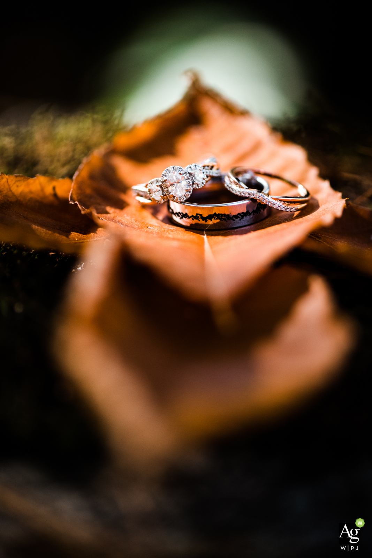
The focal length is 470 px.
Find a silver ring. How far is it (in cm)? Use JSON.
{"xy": [215, 211], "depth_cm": 10.0}
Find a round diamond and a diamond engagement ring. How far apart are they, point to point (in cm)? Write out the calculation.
Round diamond: at (178, 183), depth ≈ 10.7 cm
Diamond engagement ring: at (177, 182), depth ≈ 10.7 cm
Difference across the image ≈ 0.0 cm
Depth difference = 10.7 - 10.7 = 0.0 cm
Distance = √(difference across the image² + depth difference²) = √(0.0² + 0.0²) = 0.0 cm
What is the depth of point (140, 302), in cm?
7.2
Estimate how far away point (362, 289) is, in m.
0.091
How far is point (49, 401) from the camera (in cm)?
9.4
